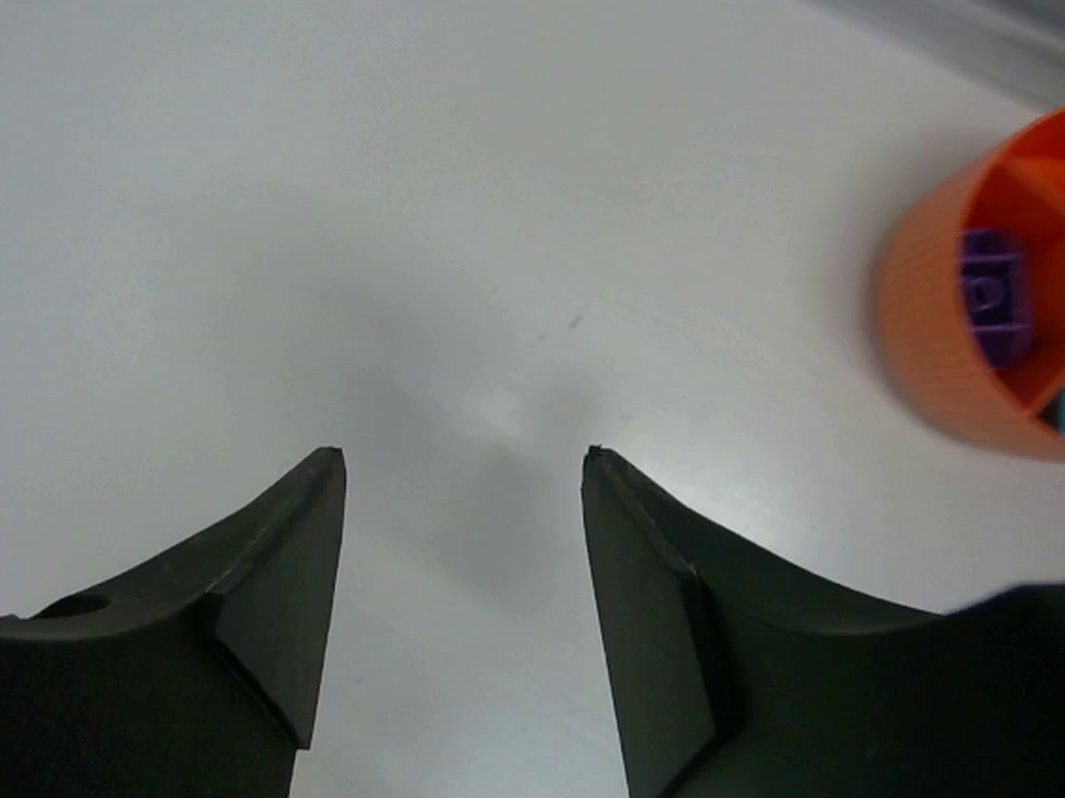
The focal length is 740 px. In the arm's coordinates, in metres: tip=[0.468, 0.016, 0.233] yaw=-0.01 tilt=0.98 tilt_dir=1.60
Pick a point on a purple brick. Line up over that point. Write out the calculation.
Purple brick: pixel (990, 300)
Going straight down, the gripper lands at: (499, 456)
Gap right in the picture ≈ 0.216 m
Gap up in the picture ≈ 0.064 m
Picture right, in the arm's axes = (cos(yaw), sin(yaw)) = (cos(-0.01), sin(-0.01)) = (1.000, -0.010)
Picture up, in the arm's axes = (-sin(yaw), cos(yaw)) = (0.010, 1.000)
Move = gap right × picture right + gap up × picture up = 0.216 × (1.000, -0.010) + 0.064 × (0.010, 1.000) = (0.217, 0.062) m
Target = tip + move = (0.468, 0.016) + (0.217, 0.062) = (0.685, 0.078) m
Distance to move = √(0.217² + 0.062²) = 0.226 m
Already lined up (within 0.02 m)? 0.226 ≥ 0.02, so no
